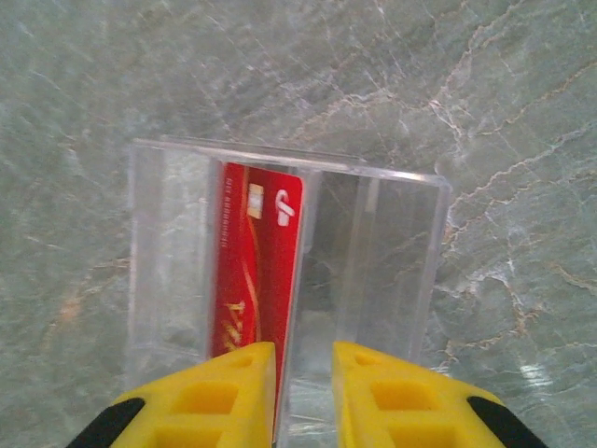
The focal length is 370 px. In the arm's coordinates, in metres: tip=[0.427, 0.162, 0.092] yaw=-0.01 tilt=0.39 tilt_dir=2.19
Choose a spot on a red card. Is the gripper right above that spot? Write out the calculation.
Red card: pixel (256, 272)
Spot straight below the gripper: (340, 279)
Gap right in the picture: about -0.022 m
Gap up in the picture: about 0.014 m
Picture right, in the arm's axes = (cos(yaw), sin(yaw)) = (cos(-0.01), sin(-0.01)) = (1.000, -0.010)
Picture up, in the arm's axes = (-sin(yaw), cos(yaw)) = (0.010, 1.000)
Move = gap right * picture right + gap up * picture up = -0.022 * (1.000, -0.010) + 0.014 * (0.010, 1.000) = (-0.022, 0.014) m
Goal = tip + move = (0.427, 0.162) + (-0.022, 0.014) = (0.405, 0.176) m
Length of the move = sqrt((-0.022)^2 + 0.014^2) = 0.026 m
Lined up (within 0.02 m)? 0.026 >= 0.02, so no
